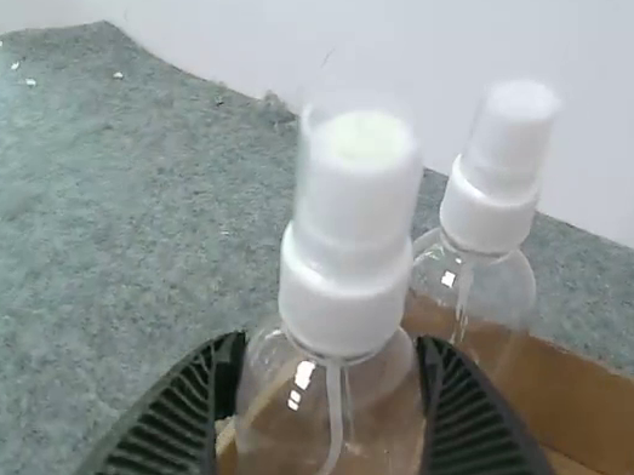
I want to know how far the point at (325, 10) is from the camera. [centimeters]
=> around 37.5cm
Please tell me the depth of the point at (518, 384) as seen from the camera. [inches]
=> around 8.7in
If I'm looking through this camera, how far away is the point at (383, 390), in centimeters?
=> around 11.8cm
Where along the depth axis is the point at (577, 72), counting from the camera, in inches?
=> around 11.5in
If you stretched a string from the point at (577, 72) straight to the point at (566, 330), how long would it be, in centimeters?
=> around 14.1cm
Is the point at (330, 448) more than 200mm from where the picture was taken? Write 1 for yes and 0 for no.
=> 0
